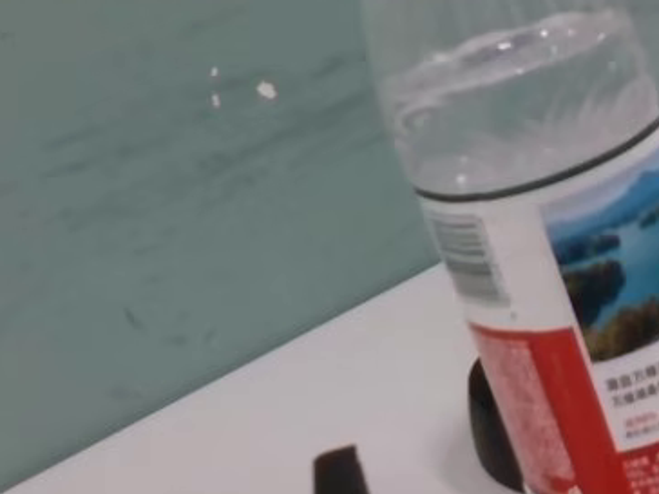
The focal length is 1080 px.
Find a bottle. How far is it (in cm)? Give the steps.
Position in the image: (515, 87)
Edges: (408, 177), (656, 94)
Apparent span = √((656 - 408)² + (177 - 94)²) = 262 px
Actual span ≈ 6.0 cm
Distance from the camera = focal length · actual span / apparent span = 1080 · 6.0 / 262 = 24.7 cm
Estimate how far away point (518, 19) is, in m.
0.238
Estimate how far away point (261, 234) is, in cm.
54.5
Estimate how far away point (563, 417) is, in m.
0.264
